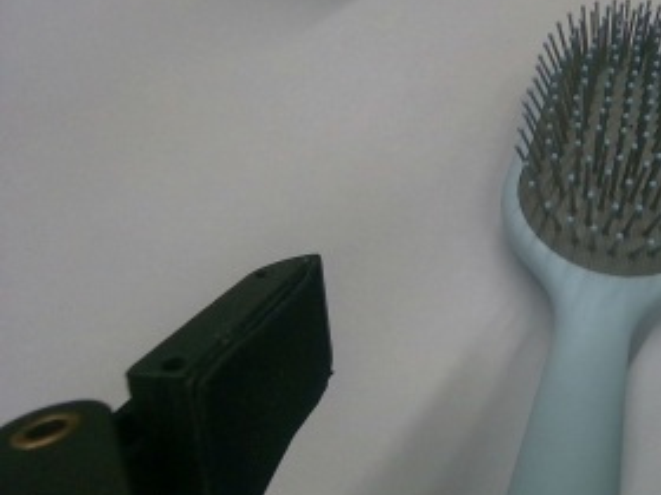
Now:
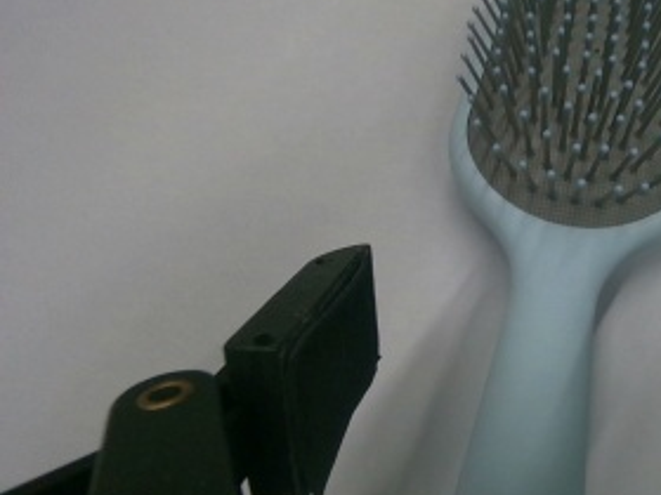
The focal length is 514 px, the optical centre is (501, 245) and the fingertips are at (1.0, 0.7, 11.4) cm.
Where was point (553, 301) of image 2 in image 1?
[591, 339]
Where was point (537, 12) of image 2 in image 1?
[581, 95]
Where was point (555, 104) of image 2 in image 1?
[596, 171]
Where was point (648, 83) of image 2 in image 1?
out of view
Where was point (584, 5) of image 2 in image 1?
[619, 89]
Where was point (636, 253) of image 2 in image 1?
out of view
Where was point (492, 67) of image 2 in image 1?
[542, 138]
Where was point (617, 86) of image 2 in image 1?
[649, 157]
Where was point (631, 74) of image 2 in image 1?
out of view
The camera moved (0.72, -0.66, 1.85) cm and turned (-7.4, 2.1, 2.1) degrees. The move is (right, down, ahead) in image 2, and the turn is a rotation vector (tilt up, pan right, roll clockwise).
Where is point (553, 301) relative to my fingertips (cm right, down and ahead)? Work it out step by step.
Match in image 1: (591, 339)
Lens distortion: small
With the camera's turn undone = (591, 339) rotated by (7.4, -2.1, -2.1) degrees = (573, 268)
Disparity in y = 268 - 301 = -33 px
Pixels from centre = 268 - 245 = 23 px
Depth = (focal length * move down - pixels from centre * move ahead) / disparity = (514 * (-0.66) - 23 * 1.85) / (-33) = (-339.24 - 42.55) / (-33) = -381.79 / (-33) = 11.6 cm
Right of the camera = (x - centre x) * depth / focal length = (553 - 501) * 11.6 / 514 = 1.2 cm
Down from the camera = (y - centre y) * depth / focal length = (301 - 245) * 11.6 / 514 = 1.3 cm
Offset = (right, down, depth) - fingertips = (1.2, 1.3, 11.6) - (1.0, 0.7, 11.4) = (0.2, 0.6, 0.2) cm
Is that point where the fingertips would close? yes
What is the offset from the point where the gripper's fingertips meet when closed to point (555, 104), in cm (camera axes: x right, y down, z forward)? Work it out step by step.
Match in image 1: (596, 171)
Lens distortion: small
With the camera's turn undone = (596, 171) rotated by (7.4, -2.1, -2.1) degrees = (575, 99)
Disparity in x = 575 - 555 = 20 px
Pixels from centre = 575 - 501 = 74 px
Depth = (focal length * move right - pixels from centre * move ahead) / disparity = (514 * 0.72 - 74 * 1.85) / 20 = (370.08 - 136.9) / 20 = 233.18 / 20 = 11.7 cm
Right of the camera = (x - centre x) * depth / focal length = (555 - 501) * 11.7 / 514 = 1.2 cm
Down from the camera = (y - centre y) * depth / focal length = (104 - 245) * 11.7 / 514 = -3.2 cm
Offset = (right, down, depth) - fingertips = (1.2, -3.2, 11.7) - (1.0, 0.7, 11.4) = (0.2, -3.9, 0.3) cm
Is that point where the fingertips would close? no
